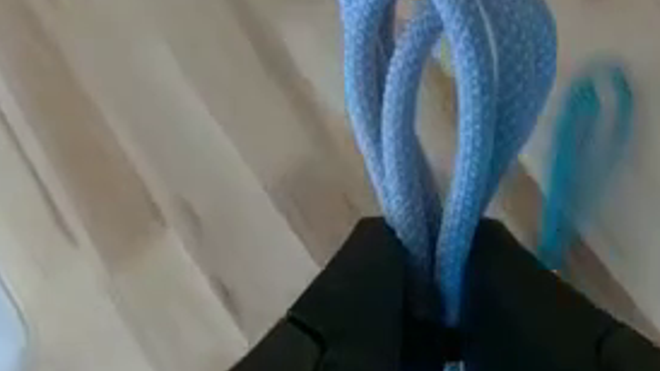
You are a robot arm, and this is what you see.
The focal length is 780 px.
Operator: Which is nearer to the camera, would you say: the point at column 485, row 179 or the point at column 3, row 51?
Robot: point at column 485, row 179
Operator: Which is nearer to the camera, would you say: the point at column 528, row 44 or the point at column 198, row 179?
Robot: point at column 528, row 44
Operator: Which is nearer to the camera, would you say: the point at column 131, row 177 or the point at column 427, row 369?
Robot: point at column 427, row 369
Operator: what is distance of the point at column 49, row 68 to the camera
Measure in millimetres. Number only.
Robot: 370
Operator: If you stretched a string from the point at column 49, row 68 straight to the point at column 131, row 177, how long would it be? Measure in millimetres. Number only.
Robot: 71
Operator: How far off is the point at column 3, row 51 from the point at column 198, row 179? Measure in millimetres. Number only.
Robot: 129
